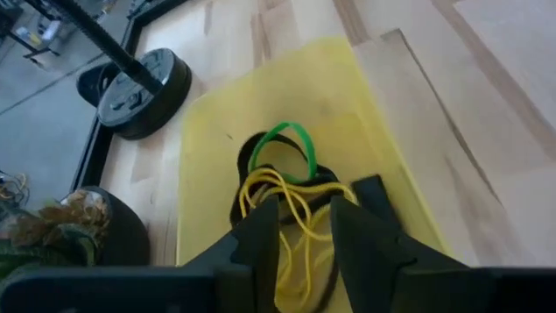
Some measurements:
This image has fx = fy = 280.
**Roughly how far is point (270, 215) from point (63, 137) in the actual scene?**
294.2 centimeters

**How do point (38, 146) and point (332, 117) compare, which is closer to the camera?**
Point (332, 117)

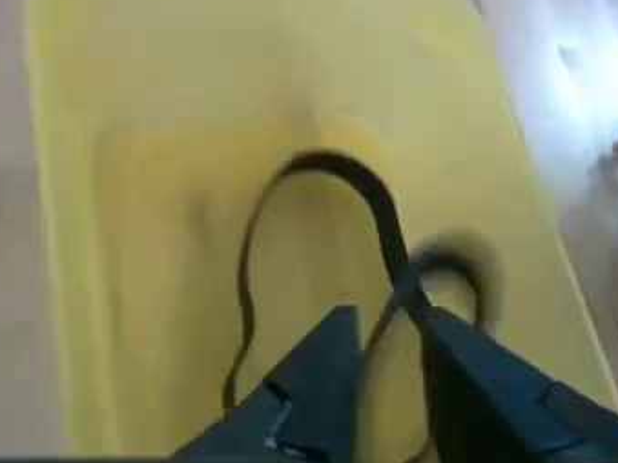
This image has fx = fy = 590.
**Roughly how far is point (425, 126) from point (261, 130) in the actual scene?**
5.9 centimeters

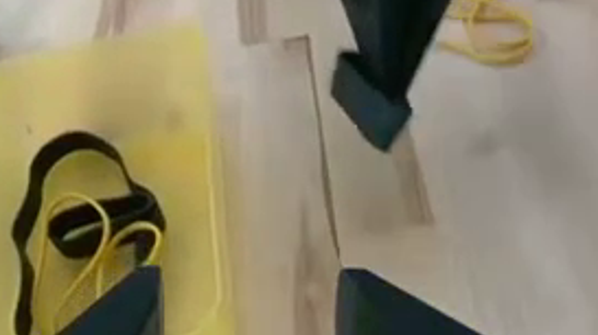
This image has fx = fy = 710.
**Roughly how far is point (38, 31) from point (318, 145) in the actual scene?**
24.2 centimeters

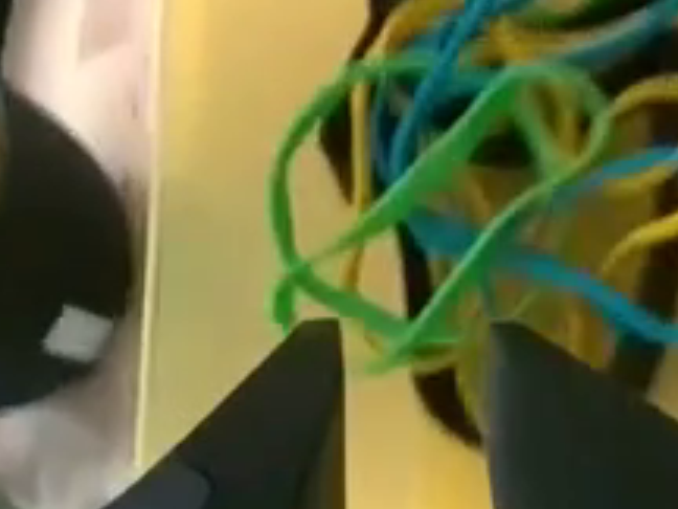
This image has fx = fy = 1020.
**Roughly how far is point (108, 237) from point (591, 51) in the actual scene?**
15.5 centimeters

